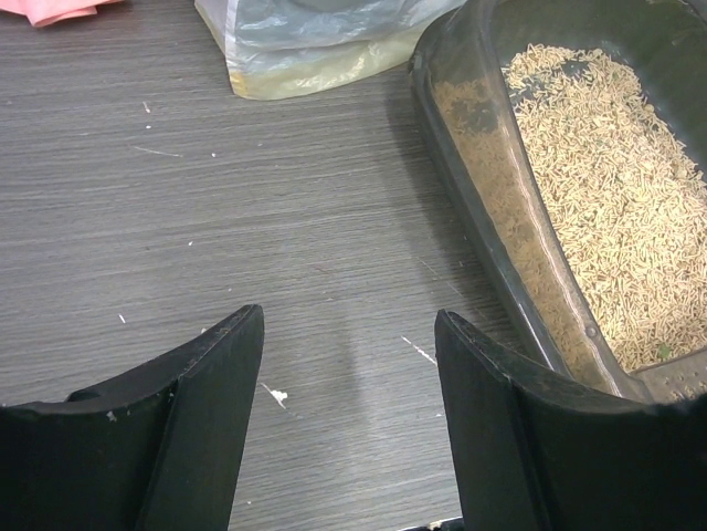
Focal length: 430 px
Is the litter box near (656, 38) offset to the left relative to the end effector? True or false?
False
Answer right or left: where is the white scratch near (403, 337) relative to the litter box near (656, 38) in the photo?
Left
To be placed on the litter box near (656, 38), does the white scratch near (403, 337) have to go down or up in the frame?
Up
